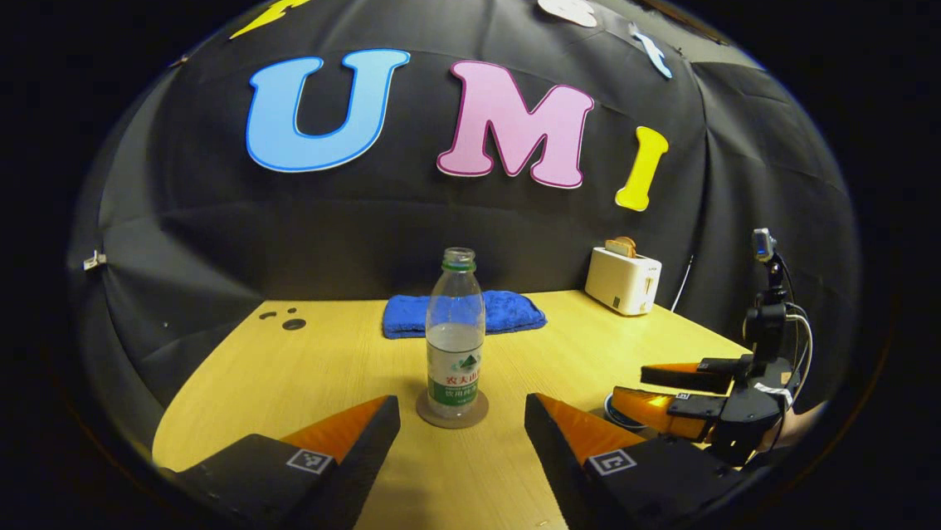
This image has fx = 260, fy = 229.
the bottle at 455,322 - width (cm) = 6
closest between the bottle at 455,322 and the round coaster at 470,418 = bottle
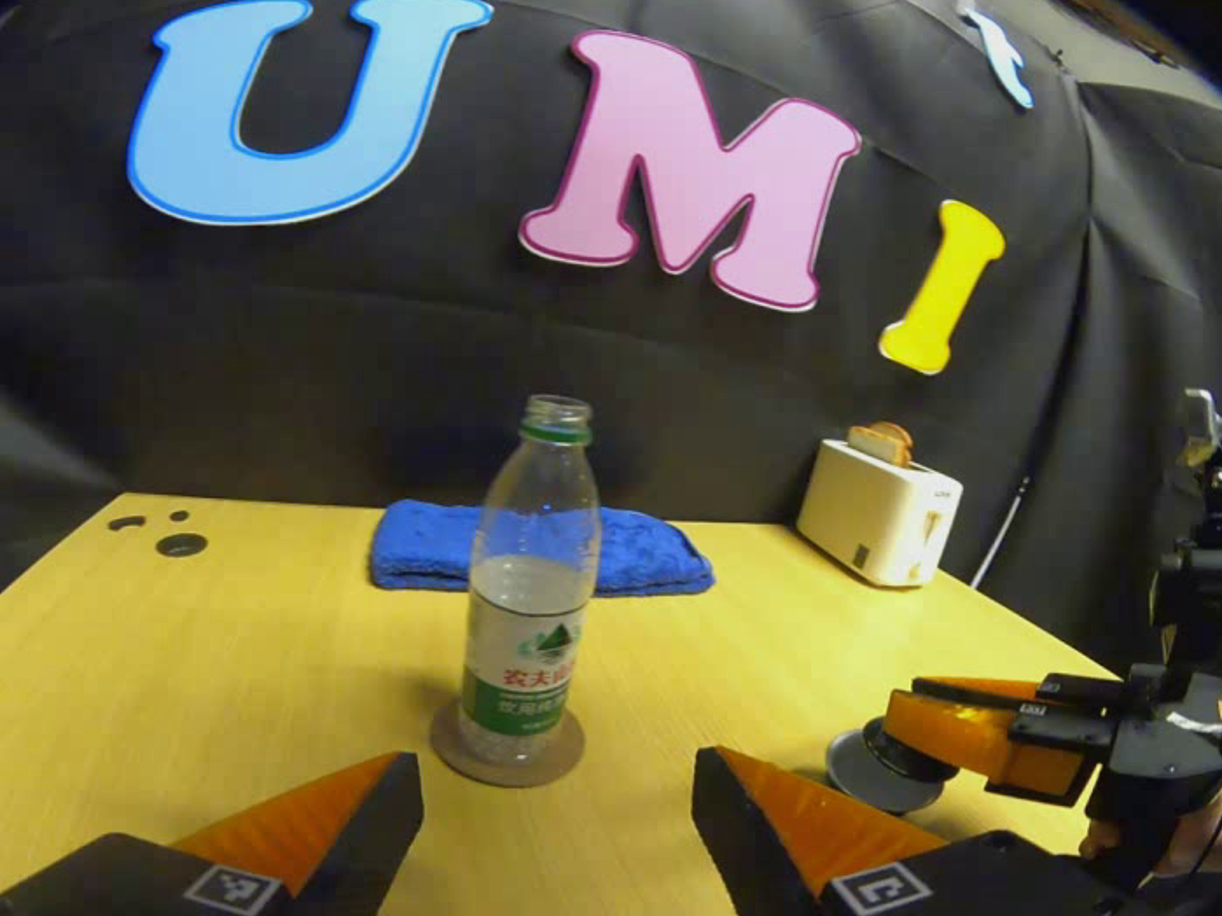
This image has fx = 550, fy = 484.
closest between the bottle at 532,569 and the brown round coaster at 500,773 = bottle
